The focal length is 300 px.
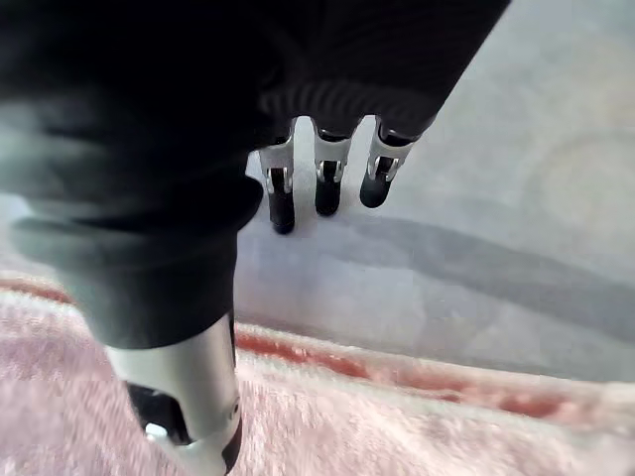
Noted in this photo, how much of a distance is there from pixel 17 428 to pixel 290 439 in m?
0.137

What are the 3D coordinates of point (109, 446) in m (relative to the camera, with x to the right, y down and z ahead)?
(-0.100, 0.099, 0.153)

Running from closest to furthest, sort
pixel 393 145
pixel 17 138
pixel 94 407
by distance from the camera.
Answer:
pixel 17 138, pixel 393 145, pixel 94 407

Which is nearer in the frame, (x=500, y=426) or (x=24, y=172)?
(x=24, y=172)

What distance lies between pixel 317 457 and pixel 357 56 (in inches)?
7.12

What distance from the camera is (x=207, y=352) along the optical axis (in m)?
0.073

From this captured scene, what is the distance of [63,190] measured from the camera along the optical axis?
4.5 centimetres

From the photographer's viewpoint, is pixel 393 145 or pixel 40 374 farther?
pixel 40 374

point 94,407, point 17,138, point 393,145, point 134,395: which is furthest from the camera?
point 94,407

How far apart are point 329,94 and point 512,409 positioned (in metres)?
0.159

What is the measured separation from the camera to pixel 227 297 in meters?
0.072

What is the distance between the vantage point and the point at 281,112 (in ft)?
0.195

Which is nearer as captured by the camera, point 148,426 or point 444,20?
point 444,20

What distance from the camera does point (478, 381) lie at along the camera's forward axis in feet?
0.502

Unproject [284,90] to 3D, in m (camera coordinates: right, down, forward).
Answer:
(-0.004, -0.030, 0.057)

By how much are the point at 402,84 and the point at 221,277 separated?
5.8cm

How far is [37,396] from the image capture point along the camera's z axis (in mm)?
152

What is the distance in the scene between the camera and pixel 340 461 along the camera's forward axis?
0.161 meters

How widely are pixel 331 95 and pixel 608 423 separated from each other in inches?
7.84

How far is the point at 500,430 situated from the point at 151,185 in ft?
0.561

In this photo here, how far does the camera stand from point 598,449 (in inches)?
5.19

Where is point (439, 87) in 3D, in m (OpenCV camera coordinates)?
(0.031, -0.038, 0.071)

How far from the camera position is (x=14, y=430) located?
149 millimetres
